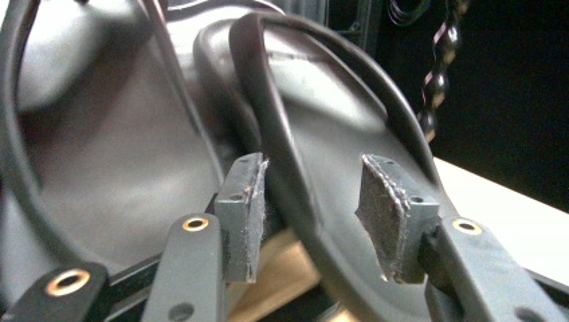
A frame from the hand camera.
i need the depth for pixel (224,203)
72 mm
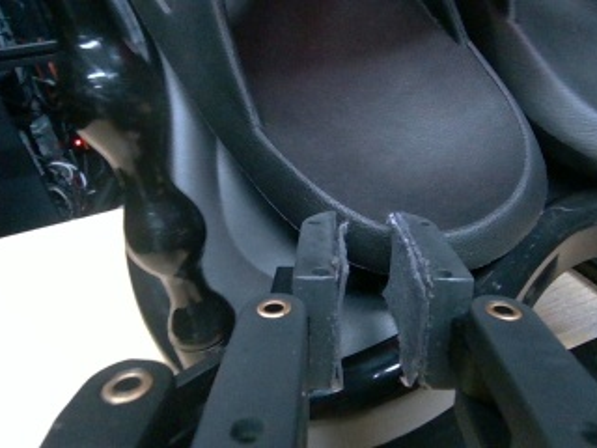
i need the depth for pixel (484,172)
106 mm
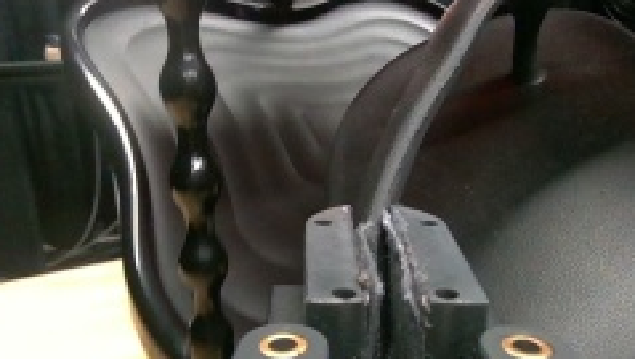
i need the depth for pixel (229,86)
327 mm
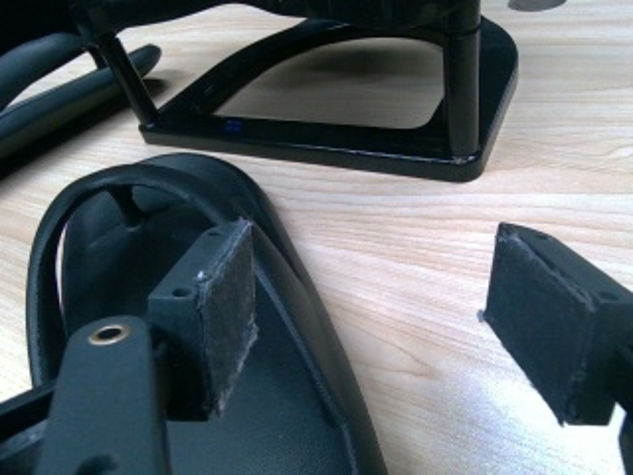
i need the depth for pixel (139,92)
330 mm
